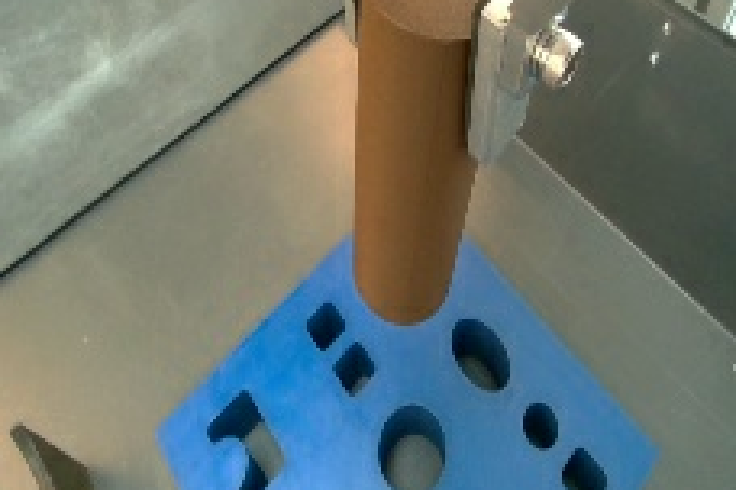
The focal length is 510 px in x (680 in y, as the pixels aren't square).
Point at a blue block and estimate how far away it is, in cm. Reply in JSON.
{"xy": [540, 465], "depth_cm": 31.0}
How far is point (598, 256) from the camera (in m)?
0.43
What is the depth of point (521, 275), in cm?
42.7
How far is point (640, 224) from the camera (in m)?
0.43
